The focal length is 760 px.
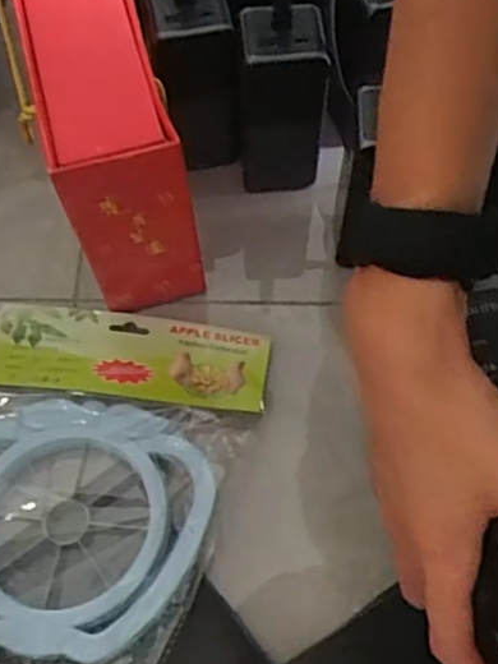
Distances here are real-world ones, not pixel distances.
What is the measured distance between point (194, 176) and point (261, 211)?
58 mm

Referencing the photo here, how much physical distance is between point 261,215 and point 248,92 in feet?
0.327

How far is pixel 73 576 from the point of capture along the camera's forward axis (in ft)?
1.387

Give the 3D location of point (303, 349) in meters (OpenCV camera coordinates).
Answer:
(0.036, 0.011, 0.503)

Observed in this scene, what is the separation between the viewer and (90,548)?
431mm

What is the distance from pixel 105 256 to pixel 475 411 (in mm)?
244

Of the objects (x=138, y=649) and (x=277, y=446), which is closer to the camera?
(x=138, y=649)

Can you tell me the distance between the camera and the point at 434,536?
0.318 m

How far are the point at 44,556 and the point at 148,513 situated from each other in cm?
6.2

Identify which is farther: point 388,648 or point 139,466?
point 139,466

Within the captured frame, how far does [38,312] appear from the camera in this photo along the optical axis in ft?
1.690

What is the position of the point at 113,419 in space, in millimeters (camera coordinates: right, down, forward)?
(-81, 52, 461)

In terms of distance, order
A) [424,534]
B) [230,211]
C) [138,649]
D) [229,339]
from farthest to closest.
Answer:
[230,211] > [229,339] > [138,649] > [424,534]

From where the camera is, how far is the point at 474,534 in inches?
12.44

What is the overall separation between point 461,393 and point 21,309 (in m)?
0.324

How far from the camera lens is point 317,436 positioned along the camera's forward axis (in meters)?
0.468

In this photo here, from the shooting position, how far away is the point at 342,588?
44.3 centimetres

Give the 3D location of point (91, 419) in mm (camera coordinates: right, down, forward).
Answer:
(-95, 52, 464)

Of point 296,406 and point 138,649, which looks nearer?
point 138,649

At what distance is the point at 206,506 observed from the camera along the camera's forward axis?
1.356 feet

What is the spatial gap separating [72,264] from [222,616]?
0.255 meters

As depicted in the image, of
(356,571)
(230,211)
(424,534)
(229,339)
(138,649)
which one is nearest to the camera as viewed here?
(424,534)

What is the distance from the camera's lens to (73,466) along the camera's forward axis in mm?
467
